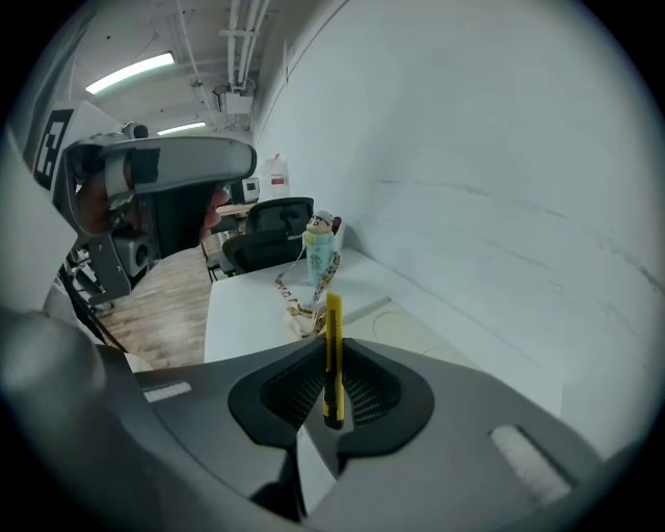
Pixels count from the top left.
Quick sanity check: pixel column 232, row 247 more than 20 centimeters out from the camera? yes
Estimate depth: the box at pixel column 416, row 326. around 24.0 centimeters
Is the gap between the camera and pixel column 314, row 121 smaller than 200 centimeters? yes
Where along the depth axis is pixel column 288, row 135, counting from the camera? around 118.2 centimeters
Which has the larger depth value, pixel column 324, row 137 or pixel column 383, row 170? pixel column 324, row 137
